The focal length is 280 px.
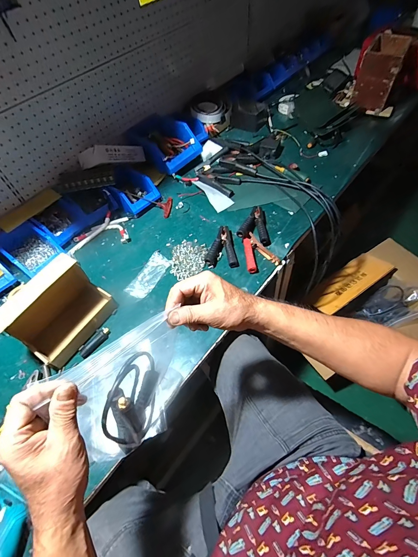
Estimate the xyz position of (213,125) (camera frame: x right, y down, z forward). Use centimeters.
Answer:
(1.9, -59.1, 106.5)

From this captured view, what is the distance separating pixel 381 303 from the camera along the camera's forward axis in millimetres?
1215

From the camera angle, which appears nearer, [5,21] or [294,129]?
[5,21]

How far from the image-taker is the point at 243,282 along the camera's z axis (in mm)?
715

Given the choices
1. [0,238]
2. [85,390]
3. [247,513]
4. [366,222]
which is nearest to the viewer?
[247,513]

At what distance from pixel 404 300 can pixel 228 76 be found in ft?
4.02

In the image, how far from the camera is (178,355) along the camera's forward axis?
2.062 ft

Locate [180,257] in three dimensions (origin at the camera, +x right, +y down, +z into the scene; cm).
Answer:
(-8.1, -6.1, 78.1)

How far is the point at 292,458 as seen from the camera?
0.48m

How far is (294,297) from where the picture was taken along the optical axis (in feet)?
3.73

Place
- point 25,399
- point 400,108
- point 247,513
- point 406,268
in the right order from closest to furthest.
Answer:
1. point 25,399
2. point 247,513
3. point 400,108
4. point 406,268

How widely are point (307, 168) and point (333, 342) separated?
2.497 feet

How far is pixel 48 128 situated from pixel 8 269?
1.387 feet

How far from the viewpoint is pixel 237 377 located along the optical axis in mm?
632

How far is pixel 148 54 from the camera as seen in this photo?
91.5 centimetres

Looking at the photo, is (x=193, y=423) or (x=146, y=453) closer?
(x=146, y=453)

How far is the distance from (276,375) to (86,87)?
0.96m

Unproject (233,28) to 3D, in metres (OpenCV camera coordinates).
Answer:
(0.097, -0.981, 1.086)

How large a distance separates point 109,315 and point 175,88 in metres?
0.91

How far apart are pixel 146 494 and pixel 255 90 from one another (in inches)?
55.14

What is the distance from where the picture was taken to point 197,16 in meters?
0.96

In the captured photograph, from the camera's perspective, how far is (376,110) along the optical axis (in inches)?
40.45

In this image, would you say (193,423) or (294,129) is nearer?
(294,129)
